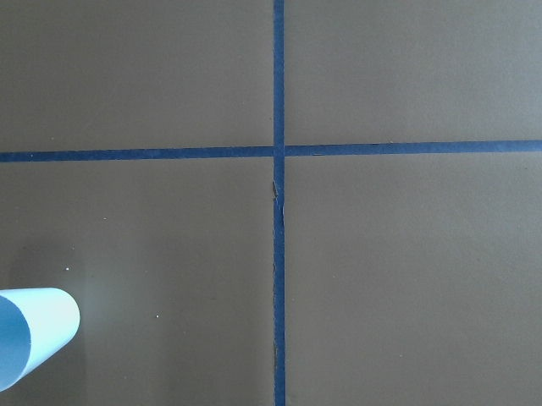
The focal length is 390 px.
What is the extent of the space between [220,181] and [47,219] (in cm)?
17.5

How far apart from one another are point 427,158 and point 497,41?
12.7 cm

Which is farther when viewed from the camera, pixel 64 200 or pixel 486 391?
pixel 64 200

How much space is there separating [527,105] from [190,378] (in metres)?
0.400

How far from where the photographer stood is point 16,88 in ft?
1.285

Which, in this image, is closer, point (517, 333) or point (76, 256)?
point (517, 333)

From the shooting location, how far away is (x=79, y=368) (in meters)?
0.375

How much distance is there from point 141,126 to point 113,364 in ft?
0.756

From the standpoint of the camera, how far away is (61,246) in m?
0.382

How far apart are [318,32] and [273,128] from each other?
0.100 metres

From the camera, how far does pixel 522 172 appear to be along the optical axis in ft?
1.158

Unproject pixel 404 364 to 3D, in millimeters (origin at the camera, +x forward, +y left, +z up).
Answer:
(353, -119, -148)

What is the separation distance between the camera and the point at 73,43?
389 millimetres

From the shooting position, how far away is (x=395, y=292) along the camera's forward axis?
35.7cm

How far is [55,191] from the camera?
1.261 feet

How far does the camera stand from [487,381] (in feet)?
1.140

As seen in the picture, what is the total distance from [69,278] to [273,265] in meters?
0.199

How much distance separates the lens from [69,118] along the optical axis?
1.267 ft

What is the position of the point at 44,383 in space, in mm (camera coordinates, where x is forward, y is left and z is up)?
(377, 220, -176)

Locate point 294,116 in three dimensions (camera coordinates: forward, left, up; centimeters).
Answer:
(37.0, -2.1, 8.1)
